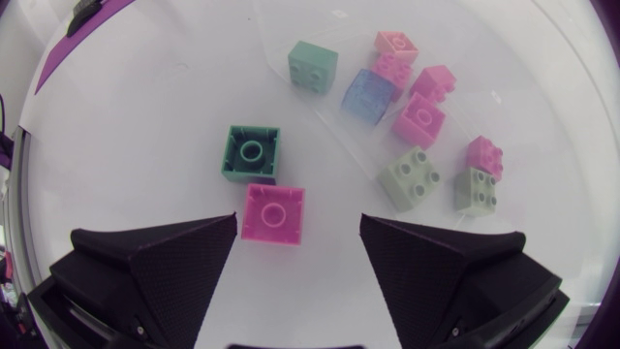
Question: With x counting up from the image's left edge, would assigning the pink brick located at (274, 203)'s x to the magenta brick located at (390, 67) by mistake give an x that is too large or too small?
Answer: Too small

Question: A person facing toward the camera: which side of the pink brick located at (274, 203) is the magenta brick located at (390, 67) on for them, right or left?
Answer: Left

